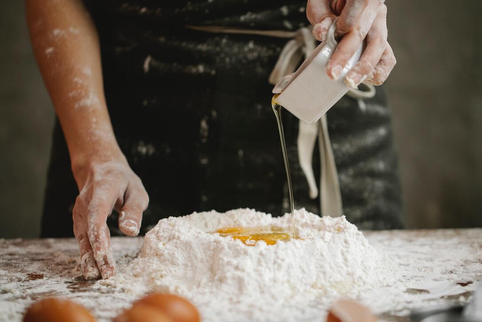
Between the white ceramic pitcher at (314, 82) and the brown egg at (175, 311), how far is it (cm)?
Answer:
Approx. 27.5 centimetres.
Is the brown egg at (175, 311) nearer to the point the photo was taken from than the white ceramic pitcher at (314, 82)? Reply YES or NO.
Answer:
YES.
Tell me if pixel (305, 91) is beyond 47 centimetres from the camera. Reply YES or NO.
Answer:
YES.
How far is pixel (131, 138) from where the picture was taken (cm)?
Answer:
Approx. 103.0 centimetres.
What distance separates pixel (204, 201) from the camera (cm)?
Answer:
Approx. 103.9 centimetres.
